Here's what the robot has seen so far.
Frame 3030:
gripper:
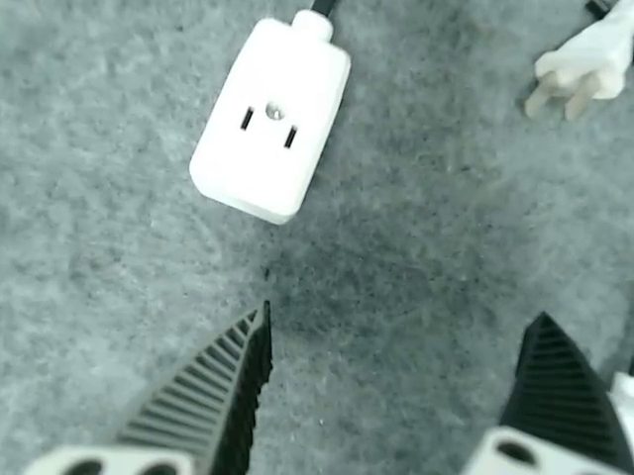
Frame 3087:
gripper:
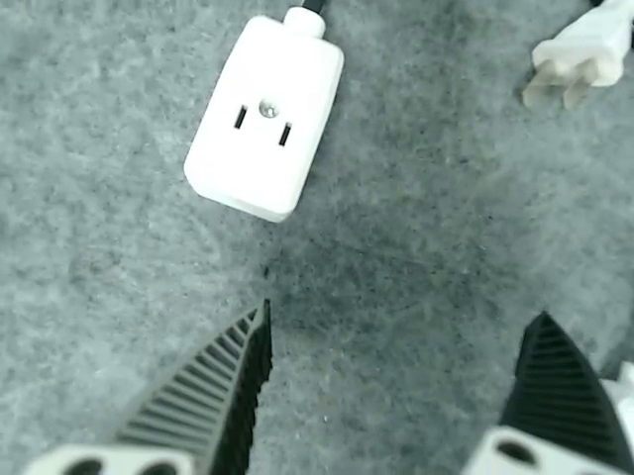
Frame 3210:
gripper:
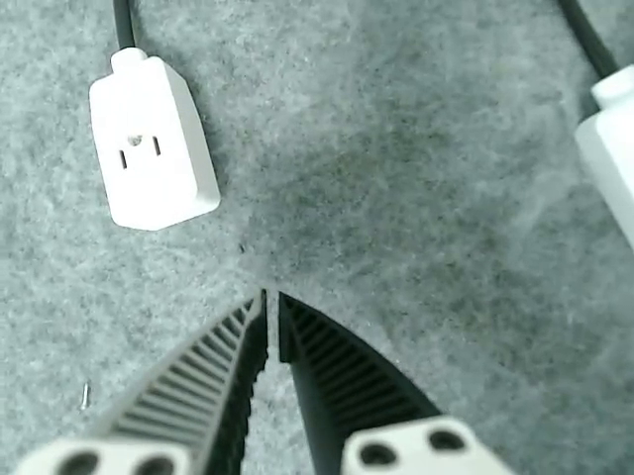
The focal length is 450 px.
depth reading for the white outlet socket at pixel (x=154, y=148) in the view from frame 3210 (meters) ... 0.13
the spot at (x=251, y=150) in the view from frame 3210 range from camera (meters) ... 0.15
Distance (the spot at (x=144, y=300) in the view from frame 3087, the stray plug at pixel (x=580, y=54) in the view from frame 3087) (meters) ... 0.15
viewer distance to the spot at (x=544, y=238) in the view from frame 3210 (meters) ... 0.13
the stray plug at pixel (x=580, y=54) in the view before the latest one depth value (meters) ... 0.13
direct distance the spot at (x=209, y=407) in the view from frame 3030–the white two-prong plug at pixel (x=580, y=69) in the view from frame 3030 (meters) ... 0.14
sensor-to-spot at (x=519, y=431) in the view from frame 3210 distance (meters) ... 0.14
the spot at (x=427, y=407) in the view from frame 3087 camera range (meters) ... 0.14
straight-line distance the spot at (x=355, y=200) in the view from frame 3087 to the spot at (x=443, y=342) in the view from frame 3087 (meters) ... 0.05
